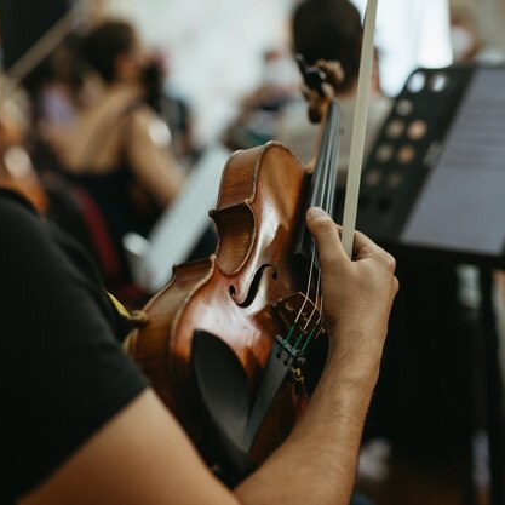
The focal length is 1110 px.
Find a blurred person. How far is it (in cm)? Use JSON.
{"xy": [119, 144], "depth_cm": 283.1}
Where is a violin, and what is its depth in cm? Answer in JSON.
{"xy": [248, 304], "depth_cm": 112.7}
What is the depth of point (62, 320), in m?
0.950
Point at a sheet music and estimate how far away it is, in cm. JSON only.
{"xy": [491, 159], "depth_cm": 172.4}
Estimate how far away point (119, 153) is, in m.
2.843
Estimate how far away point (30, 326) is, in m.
0.939
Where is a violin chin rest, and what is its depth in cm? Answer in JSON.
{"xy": [223, 405], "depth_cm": 103.1}
